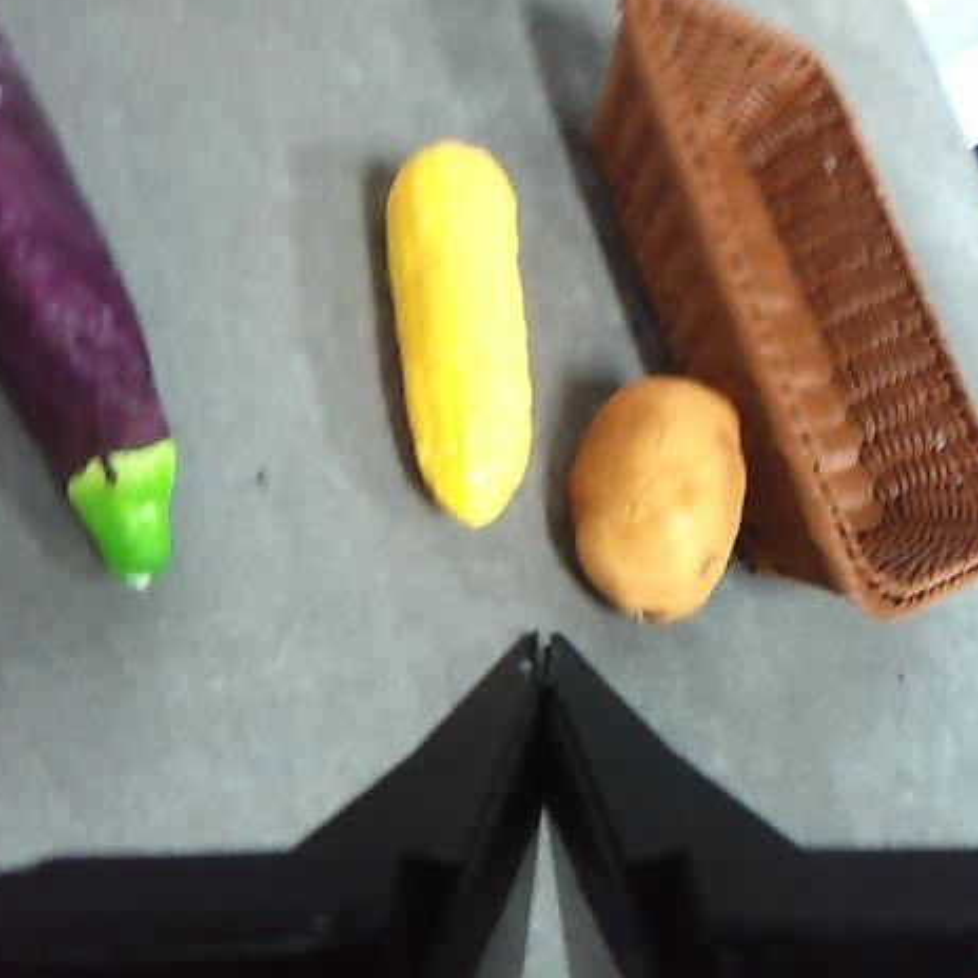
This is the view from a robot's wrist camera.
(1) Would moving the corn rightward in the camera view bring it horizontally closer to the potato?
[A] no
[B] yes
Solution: B
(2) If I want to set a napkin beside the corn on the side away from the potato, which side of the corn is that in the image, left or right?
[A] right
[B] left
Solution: B
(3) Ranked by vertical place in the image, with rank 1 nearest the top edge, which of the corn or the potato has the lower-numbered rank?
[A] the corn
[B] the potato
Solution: A
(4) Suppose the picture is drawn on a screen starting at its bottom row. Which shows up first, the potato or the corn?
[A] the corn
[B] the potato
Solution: B
